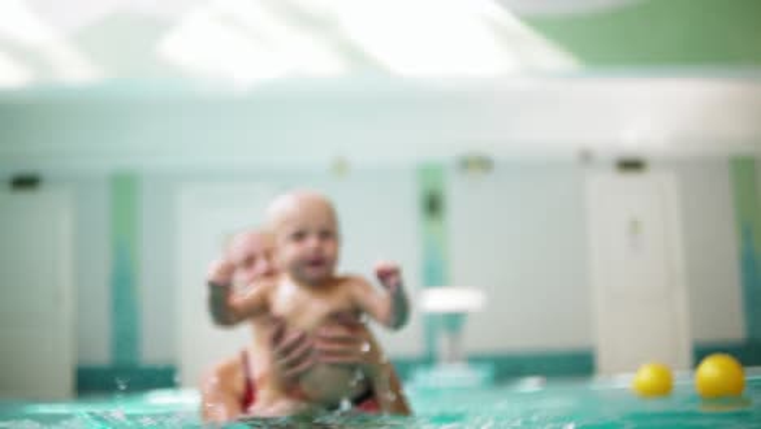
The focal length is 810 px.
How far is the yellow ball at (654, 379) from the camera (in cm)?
431.6
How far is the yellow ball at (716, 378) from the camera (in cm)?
362.3
